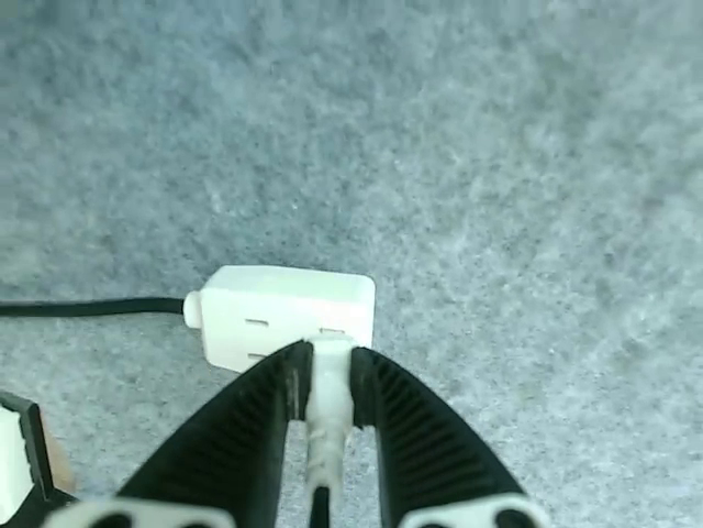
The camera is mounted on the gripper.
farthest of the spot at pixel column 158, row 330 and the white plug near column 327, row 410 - the spot at pixel column 158, row 330
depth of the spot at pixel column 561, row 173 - 14 centimeters
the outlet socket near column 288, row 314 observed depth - 14 centimeters
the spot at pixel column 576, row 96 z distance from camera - 13 centimeters
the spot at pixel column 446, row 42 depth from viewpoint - 12 centimeters
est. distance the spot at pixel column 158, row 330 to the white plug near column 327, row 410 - 9 centimeters
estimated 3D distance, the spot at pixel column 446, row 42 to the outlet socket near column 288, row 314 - 8 centimeters
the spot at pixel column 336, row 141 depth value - 14 centimeters
